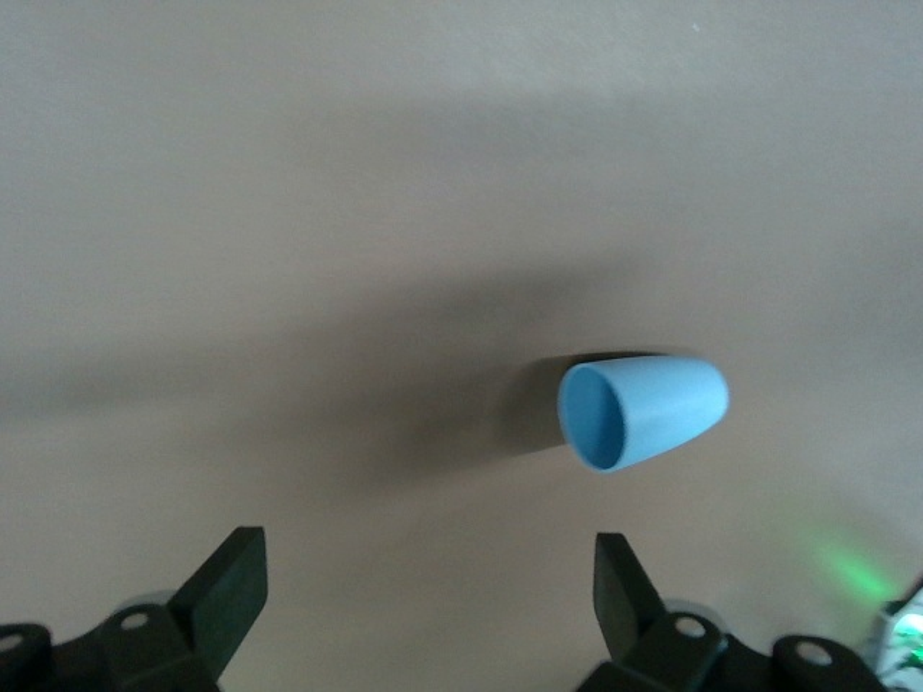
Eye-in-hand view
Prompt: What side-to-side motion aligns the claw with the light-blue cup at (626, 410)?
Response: right by 11 centimeters

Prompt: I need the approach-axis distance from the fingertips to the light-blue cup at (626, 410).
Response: about 20 centimeters

